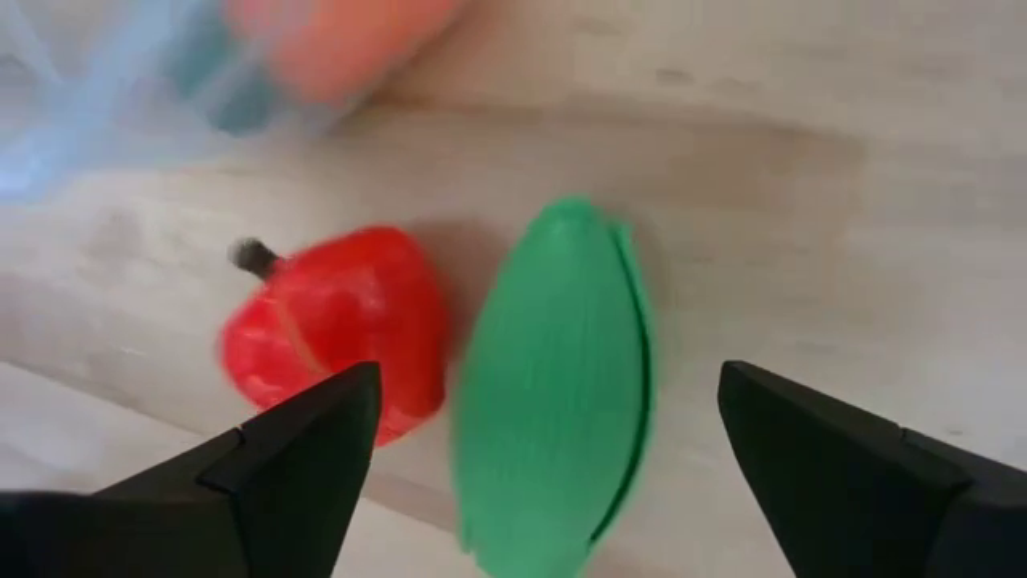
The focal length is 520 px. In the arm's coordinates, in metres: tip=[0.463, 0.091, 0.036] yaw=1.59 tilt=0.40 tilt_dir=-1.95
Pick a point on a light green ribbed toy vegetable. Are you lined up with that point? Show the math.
Light green ribbed toy vegetable: at (554, 395)
Where the gripper would land: (561, 377)
Offset right in the image ≈ -0.001 m
Offset up in the image ≈ -0.004 m
Image right, in the arm's axes = (cos(yaw), sin(yaw)) = (cos(1.59), sin(1.59)) = (-0.019, 1.000)
Image up, in the arm's axes = (-sin(yaw), cos(yaw)) = (-1.000, -0.019)
Move = offset right × image right + offset up × image up = -0.001 × (-0.019, 1.000) + (-0.004) × (-1.000, -0.019) = (0.004, -0.001) m
New position = tip + move = (0.463, 0.091) + (0.004, -0.001) = (0.467, 0.090) m
Distance to move = √(0.004² + (-0.001)²) = 0.004 m
Lined up (within 0.02 m)? 0.004 < 0.02, so yes
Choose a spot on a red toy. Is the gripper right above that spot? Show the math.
Red toy: at (347, 305)
Where the gripper would land: (561, 377)
Offset right in the image ≈ -0.055 m
Offset up in the image ≈ 0.011 m
Image right, in the arm's axes = (cos(yaw), sin(yaw)) = (cos(1.59), sin(1.59)) = (-0.019, 1.000)
Image up, in the arm's axes = (-sin(yaw), cos(yaw)) = (-1.000, -0.019)
Move = offset right × image right + offset up × image up = -0.055 × (-0.019, 1.000) + 0.011 × (-1.000, -0.019) = (-0.010, -0.055) m
New position = tip + move = (0.463, 0.091) + (-0.010, -0.055) = (0.453, 0.036) m
Distance to move = √((-0.010)² + (-0.055)²) = 0.056 m
Lined up (within 0.02 m)? 0.056 ≥ 0.02, so no
